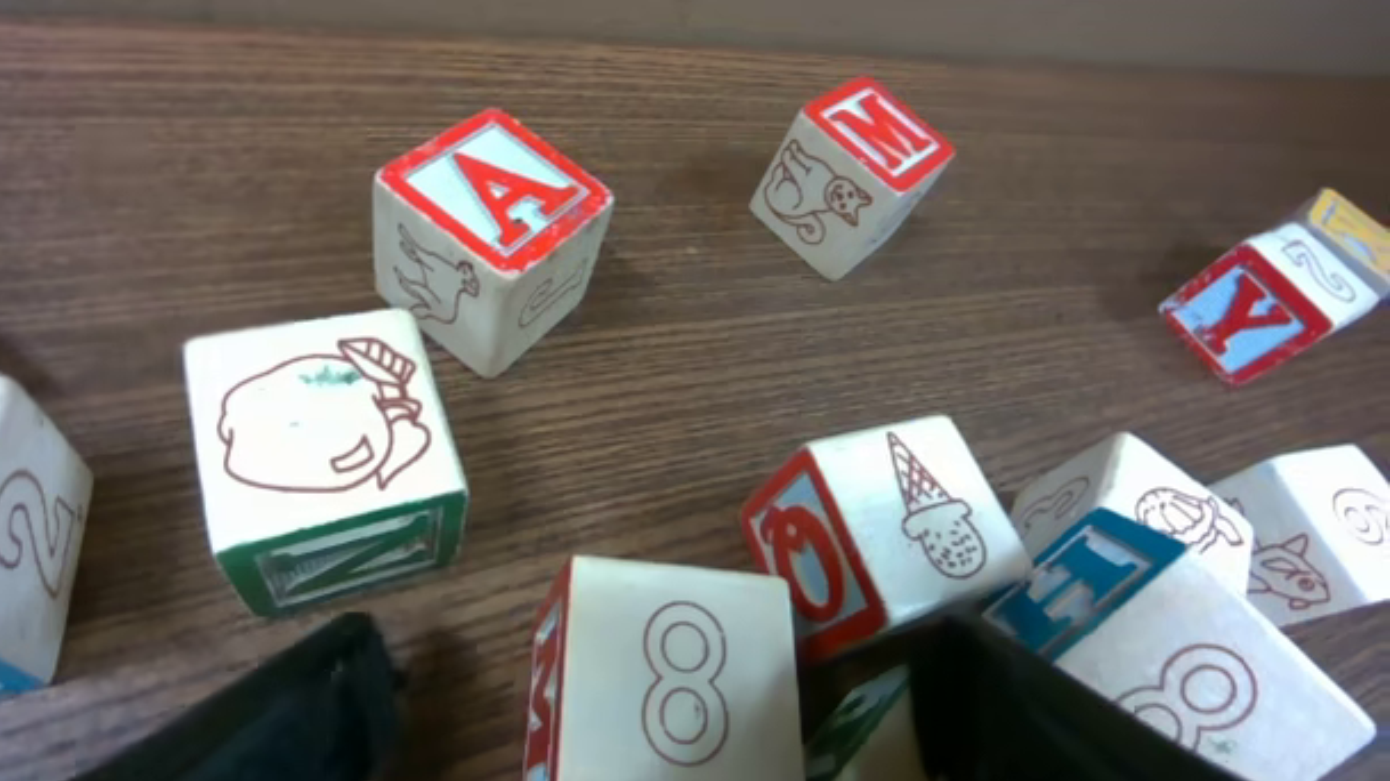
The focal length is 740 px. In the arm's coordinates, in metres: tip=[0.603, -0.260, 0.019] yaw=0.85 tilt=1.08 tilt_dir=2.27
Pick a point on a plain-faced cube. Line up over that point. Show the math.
Plain-faced cube: pixel (12, 478)
Spot straight below the gripper: (654, 652)
Gap right in the picture ~ -0.082 m
Gap up in the picture ~ 0.016 m
Picture right, in the arm's axes = (cos(yaw), sin(yaw)) = (cos(0.85), sin(0.85)) = (0.660, 0.751)
Picture up, in the arm's axes = (-sin(yaw), cos(yaw)) = (-0.751, 0.660)
Move = gap right * picture right + gap up * picture up = -0.082 * (0.660, 0.751) + 0.016 * (-0.751, 0.660) = (-0.066, -0.051) m
Target = tip + move = (0.603, -0.260) + (-0.066, -0.051) = (0.537, -0.311) m
Length of the move = sqrt((-0.066)**2 + (-0.051)**2) = 0.083 m
Lined up before moving (within 0.02 m)? 0.083 >= 0.02, so no
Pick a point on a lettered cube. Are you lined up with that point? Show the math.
Lettered cube: pixel (494, 208)
Spot straight below the gripper: (654, 652)
Gap right in the picture ~ -0.030 m
Gap up in the picture ~ 0.069 m
Picture right, in the arm's axes = (cos(yaw), sin(yaw)) = (cos(0.85), sin(0.85)) = (0.660, 0.751)
Picture up, in the arm's axes = (-sin(yaw), cos(yaw)) = (-0.751, 0.660)
Move = gap right * picture right + gap up * picture up = -0.030 * (0.660, 0.751) + 0.069 * (-0.751, 0.660) = (-0.072, 0.023) m
Target = tip + move = (0.603, -0.260) + (-0.072, 0.023) = (0.531, -0.237) m
Length of the move = sqrt((-0.072)**2 + 0.023**2) = 0.076 m
Lined up (within 0.02 m)? 0.076 >= 0.02, so no
